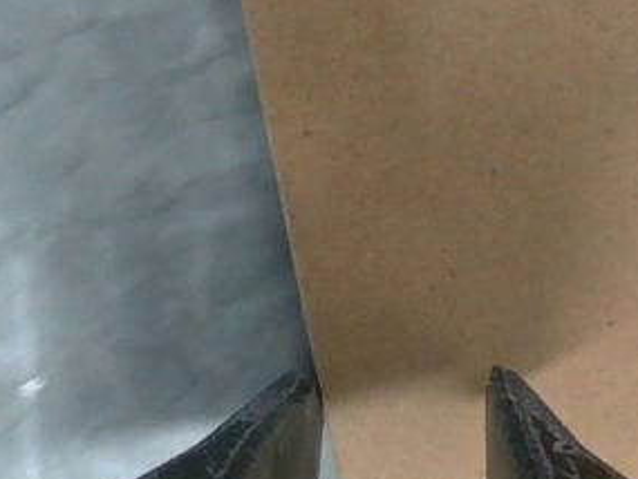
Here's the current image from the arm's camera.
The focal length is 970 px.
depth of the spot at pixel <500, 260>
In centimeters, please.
About 14.4 centimeters from the camera.
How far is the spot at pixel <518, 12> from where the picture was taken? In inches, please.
Somewhere near 5.1 inches.
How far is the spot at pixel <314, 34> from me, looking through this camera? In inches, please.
5.0 inches or so.
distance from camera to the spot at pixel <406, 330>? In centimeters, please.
That's 14.8 centimeters.
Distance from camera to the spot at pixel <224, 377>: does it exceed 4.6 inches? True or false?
true
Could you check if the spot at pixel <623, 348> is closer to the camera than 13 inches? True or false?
true
